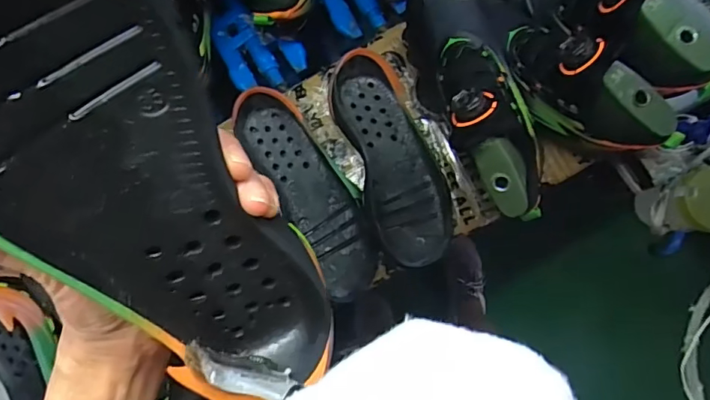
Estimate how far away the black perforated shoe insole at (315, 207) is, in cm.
54.3
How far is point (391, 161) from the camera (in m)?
0.519
